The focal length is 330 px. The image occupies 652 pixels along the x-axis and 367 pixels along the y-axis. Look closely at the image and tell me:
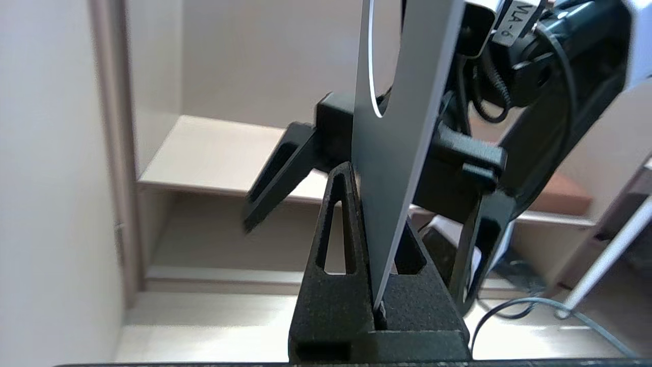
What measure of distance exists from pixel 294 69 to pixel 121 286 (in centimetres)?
85.9

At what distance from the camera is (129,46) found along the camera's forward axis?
67.0 centimetres

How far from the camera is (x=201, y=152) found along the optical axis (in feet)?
3.324

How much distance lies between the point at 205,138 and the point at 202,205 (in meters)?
0.314

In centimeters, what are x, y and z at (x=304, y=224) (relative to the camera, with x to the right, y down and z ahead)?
(-8.7, 15.2, 135.2)

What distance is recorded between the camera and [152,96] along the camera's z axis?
0.849 m

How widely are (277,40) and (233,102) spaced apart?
0.270 meters

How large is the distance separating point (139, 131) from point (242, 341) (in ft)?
2.048

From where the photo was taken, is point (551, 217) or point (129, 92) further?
point (551, 217)

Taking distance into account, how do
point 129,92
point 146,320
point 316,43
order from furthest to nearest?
point 316,43 → point 146,320 → point 129,92

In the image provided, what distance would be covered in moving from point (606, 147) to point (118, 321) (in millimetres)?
1607

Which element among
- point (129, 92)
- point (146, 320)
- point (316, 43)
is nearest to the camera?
point (129, 92)

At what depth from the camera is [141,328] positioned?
2.985ft

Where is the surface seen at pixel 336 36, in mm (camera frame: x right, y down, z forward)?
(39, -518, 1147)

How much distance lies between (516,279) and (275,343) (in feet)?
3.483

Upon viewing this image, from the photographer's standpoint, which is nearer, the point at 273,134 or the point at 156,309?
the point at 156,309

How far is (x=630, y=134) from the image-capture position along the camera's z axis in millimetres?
1081

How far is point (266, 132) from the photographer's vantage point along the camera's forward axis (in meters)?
1.231

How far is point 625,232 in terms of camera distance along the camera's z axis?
113.9 centimetres

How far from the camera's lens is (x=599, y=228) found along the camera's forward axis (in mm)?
1216

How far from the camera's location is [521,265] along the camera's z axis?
148.7 cm

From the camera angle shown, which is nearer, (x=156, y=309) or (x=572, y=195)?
(x=156, y=309)

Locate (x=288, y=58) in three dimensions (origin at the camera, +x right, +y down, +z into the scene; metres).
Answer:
(-0.131, -0.445, 1.157)
